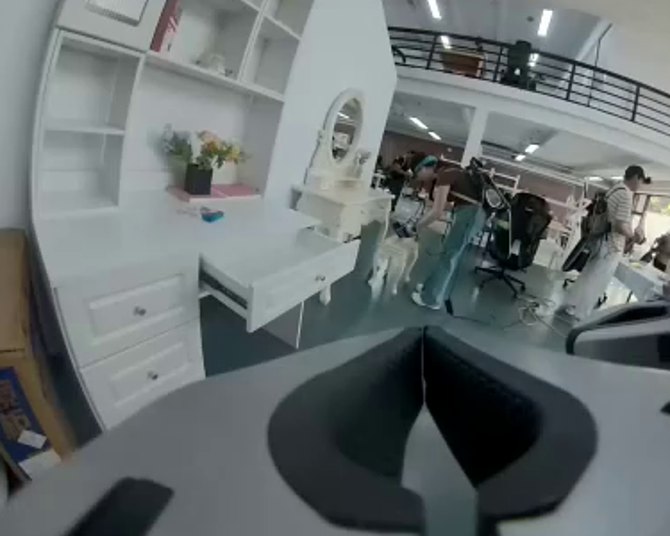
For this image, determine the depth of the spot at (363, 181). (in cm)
257.8 centimeters.
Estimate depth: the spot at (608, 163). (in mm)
3268 millimeters.
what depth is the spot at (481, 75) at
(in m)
3.320 meters.
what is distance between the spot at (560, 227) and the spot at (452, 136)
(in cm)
302.2 centimeters.
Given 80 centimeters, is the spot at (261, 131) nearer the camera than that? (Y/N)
N.
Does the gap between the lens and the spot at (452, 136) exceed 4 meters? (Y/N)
Y.
